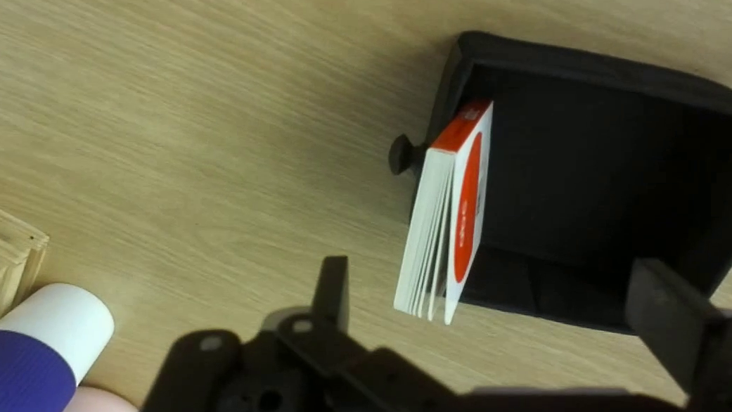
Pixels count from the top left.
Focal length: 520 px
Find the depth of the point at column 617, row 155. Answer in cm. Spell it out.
thirty-one centimetres
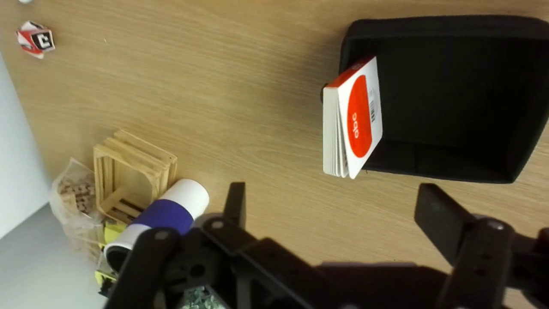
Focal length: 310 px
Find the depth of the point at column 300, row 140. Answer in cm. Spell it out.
forty-two centimetres
